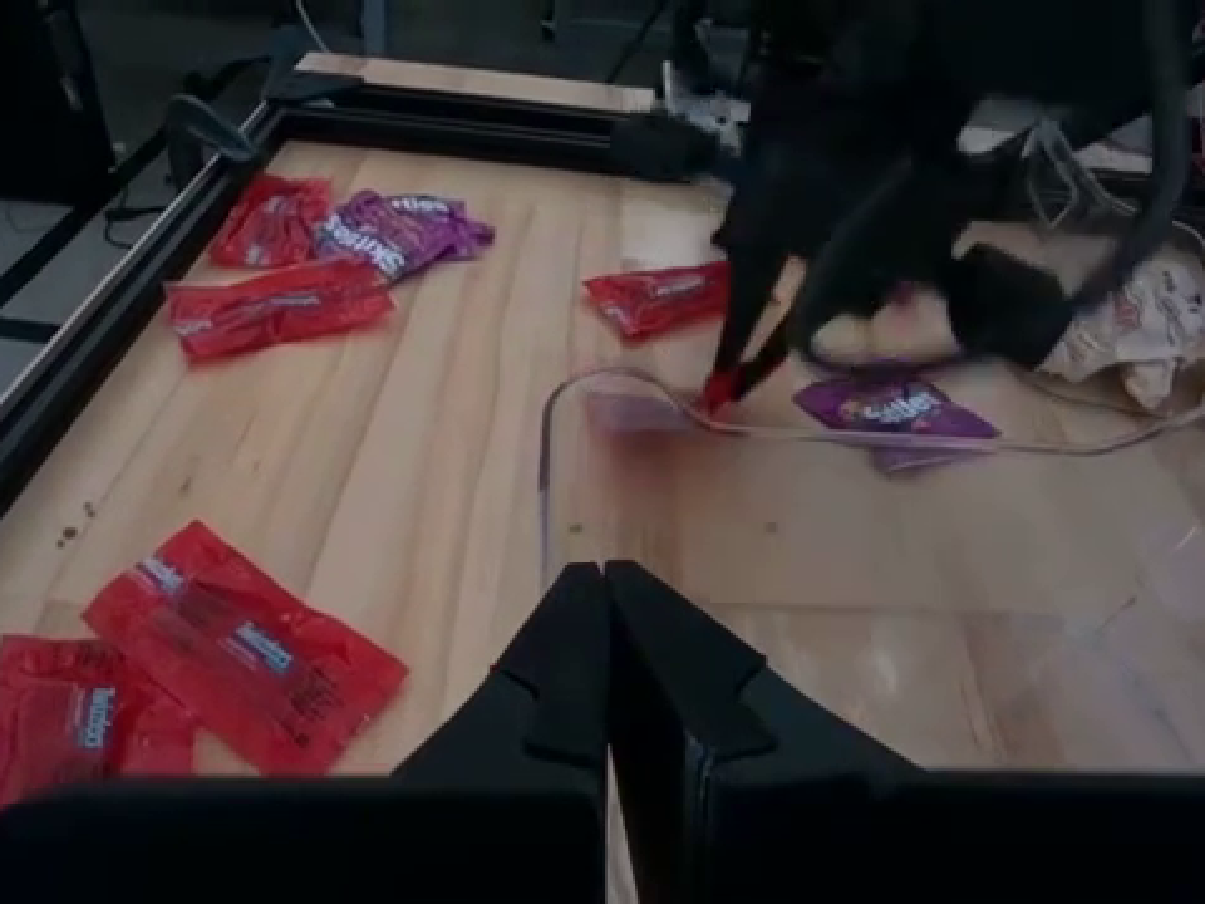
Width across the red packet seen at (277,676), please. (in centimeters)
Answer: 5 centimeters.
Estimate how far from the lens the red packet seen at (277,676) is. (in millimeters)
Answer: 275 millimeters.
